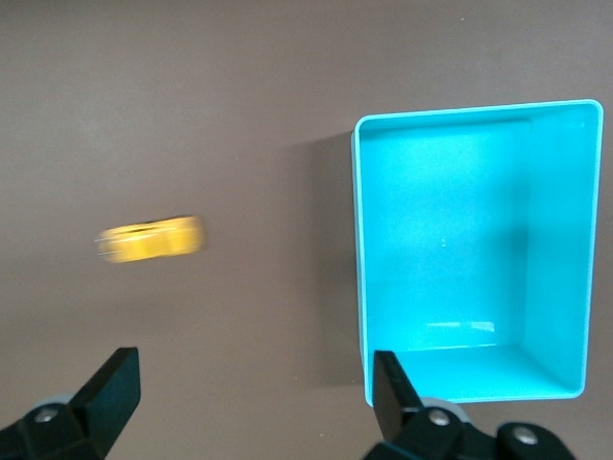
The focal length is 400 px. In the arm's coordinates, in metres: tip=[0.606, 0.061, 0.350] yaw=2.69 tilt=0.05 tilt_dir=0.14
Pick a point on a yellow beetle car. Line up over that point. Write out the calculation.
Yellow beetle car: pixel (178, 235)
Where the gripper would land: (286, 221)
Offset right in the picture ≈ -0.139 m
Offset up in the picture ≈ -0.018 m
Picture right, in the arm's axes = (cos(yaw), sin(yaw)) = (cos(2.69), sin(2.69)) = (-0.900, 0.436)
Picture up, in the arm's axes = (-sin(yaw), cos(yaw)) = (-0.436, -0.900)
Move = offset right × picture right + offset up × picture up = -0.139 × (-0.900, 0.436) + (-0.018) × (-0.436, -0.900) = (0.133, -0.044) m
Goal = tip + move = (0.606, 0.061) + (0.133, -0.044) = (0.739, 0.017) m
Length of the move = √(0.133² + (-0.044)²) = 0.140 m
Lined up to begin with (within 0.02 m)? 0.140 ≥ 0.02, so no
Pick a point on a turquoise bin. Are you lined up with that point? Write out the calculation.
Turquoise bin: pixel (476, 197)
Where the gripper would land: (286, 221)
Offset right in the picture ≈ 0.239 m
Offset up in the picture ≈ 0.029 m
Picture right, in the arm's axes = (cos(yaw), sin(yaw)) = (cos(2.69), sin(2.69)) = (-0.900, 0.436)
Picture up, in the arm's axes = (-sin(yaw), cos(yaw)) = (-0.436, -0.900)
Move = offset right × picture right + offset up × picture up = 0.239 × (-0.900, 0.436) + 0.029 × (-0.436, -0.900) = (-0.228, 0.078) m
Goal = tip + move = (0.606, 0.061) + (-0.228, 0.078) = (0.378, 0.139) m
Length of the move = √((-0.228)² + 0.078²) = 0.241 m
Lined up (within 0.02 m)? 0.241 ≥ 0.02, so no
